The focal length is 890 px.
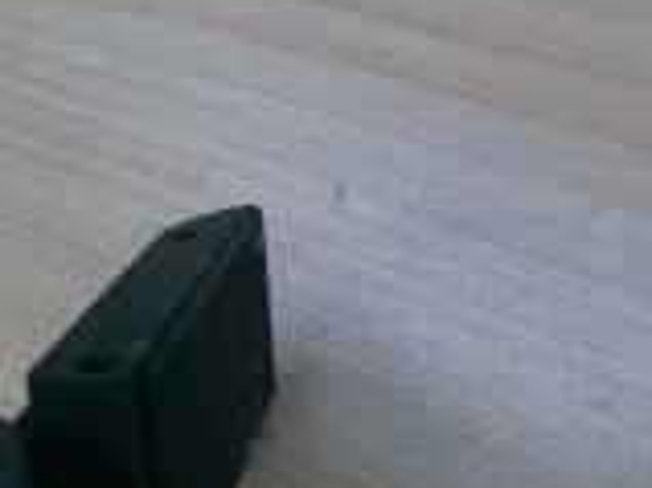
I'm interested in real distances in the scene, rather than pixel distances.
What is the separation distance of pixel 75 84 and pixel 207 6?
0.88 inches

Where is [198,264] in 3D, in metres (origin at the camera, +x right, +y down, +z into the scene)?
(-0.010, 0.002, 0.079)

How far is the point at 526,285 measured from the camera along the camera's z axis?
0.359 ft

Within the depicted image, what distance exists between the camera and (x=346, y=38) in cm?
13.2

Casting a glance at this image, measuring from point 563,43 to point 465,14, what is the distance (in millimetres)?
15

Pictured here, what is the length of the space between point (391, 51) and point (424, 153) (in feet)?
0.06

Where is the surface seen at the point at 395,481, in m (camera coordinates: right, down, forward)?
(0.008, 0.027, 0.101)

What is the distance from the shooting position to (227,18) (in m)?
0.14

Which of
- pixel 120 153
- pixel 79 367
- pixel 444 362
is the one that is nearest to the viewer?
pixel 79 367

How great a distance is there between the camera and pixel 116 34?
13.8 cm

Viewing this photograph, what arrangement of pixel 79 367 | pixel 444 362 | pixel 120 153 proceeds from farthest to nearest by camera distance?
1. pixel 120 153
2. pixel 444 362
3. pixel 79 367

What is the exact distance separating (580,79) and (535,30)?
11 mm

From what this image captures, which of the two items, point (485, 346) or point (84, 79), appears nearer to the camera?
point (485, 346)

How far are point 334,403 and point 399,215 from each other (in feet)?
0.09

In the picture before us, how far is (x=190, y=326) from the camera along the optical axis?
7.1 cm

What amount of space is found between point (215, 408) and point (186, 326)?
10 millimetres

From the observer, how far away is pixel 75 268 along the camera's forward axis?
0.395ft

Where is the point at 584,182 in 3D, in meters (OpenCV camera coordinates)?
(0.034, -0.008, 0.115)

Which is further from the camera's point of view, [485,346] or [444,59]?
[444,59]

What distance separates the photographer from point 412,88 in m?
0.13

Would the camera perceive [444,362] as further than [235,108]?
No

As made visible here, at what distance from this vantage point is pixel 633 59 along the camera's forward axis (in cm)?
12.3

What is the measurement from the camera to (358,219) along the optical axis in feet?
0.39
